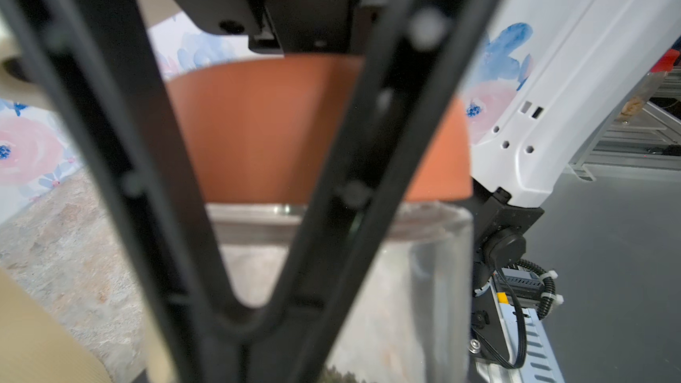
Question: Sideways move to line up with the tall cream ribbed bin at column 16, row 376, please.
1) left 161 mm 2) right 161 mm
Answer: 1) left 161 mm

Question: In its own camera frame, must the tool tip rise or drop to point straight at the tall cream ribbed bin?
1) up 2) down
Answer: 2) down

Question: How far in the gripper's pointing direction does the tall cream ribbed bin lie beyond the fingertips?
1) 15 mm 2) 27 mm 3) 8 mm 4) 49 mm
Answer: 2) 27 mm

